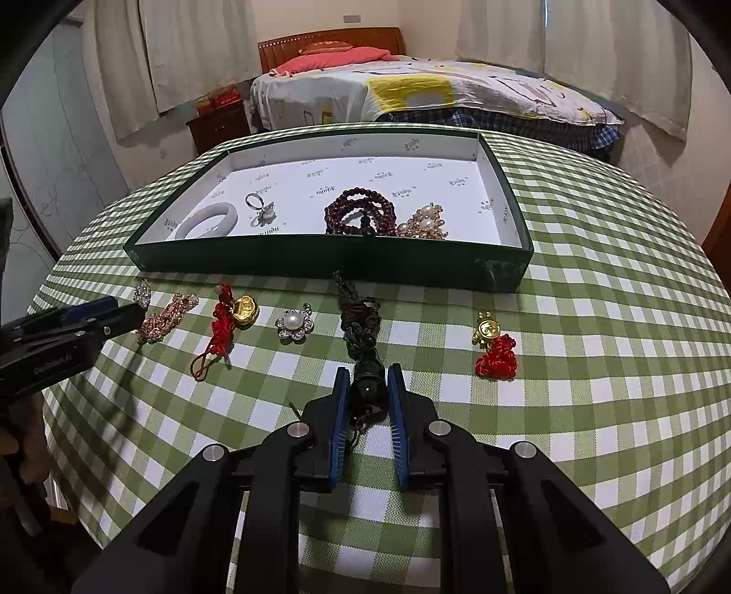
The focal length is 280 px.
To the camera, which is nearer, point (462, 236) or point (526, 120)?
point (462, 236)

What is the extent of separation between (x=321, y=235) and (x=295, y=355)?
0.065m

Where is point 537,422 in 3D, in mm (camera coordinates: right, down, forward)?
(79, 55, 107)

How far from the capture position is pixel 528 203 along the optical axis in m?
0.221

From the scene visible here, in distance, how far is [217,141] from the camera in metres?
1.647

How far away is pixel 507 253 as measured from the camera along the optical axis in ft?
0.425

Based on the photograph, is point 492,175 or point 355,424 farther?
point 492,175

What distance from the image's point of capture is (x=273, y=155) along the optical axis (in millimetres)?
312

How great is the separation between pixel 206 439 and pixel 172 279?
0.487 feet

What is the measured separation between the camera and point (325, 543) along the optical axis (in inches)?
3.28

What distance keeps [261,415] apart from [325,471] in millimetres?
73

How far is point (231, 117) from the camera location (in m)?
1.560

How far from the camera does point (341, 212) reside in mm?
202

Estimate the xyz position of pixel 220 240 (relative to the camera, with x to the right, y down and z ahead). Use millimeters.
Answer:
(-95, -42, 158)

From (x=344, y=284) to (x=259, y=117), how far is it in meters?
2.528

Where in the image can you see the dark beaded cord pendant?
(363, 340)

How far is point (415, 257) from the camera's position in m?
0.145

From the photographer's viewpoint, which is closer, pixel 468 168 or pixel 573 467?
pixel 573 467
